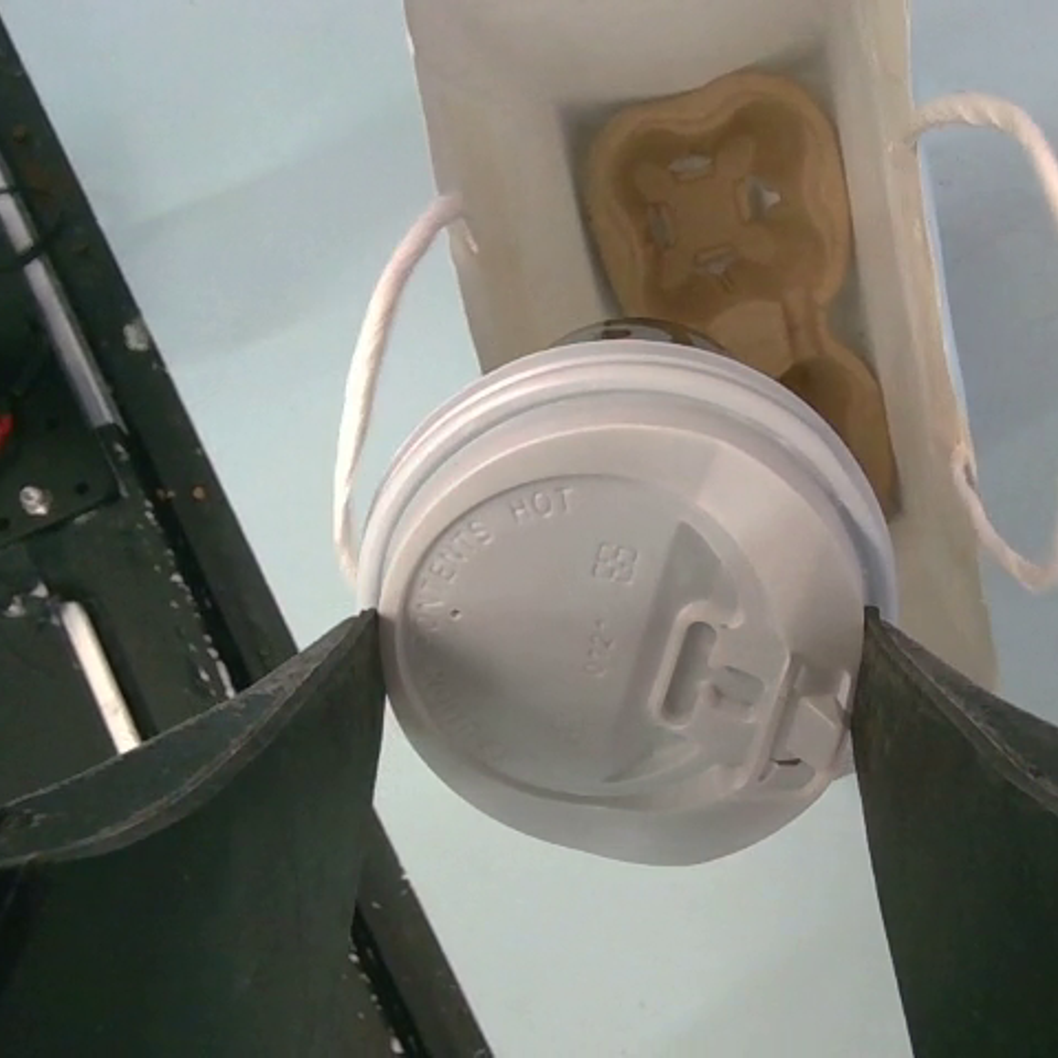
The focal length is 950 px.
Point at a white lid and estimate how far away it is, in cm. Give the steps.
Location: (631, 560)
Endpoints: (549, 841), (694, 351)
Size in the image = sqrt((694 - 549)**2 + (841 - 351)**2) = 511 px
Actual size ~ 8.2 cm
Depth = focal length * actual size / size in the image = 950 * 8.2 / 511 = 15.2 cm
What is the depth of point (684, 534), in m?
0.137
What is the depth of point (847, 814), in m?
0.474
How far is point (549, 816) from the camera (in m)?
0.155
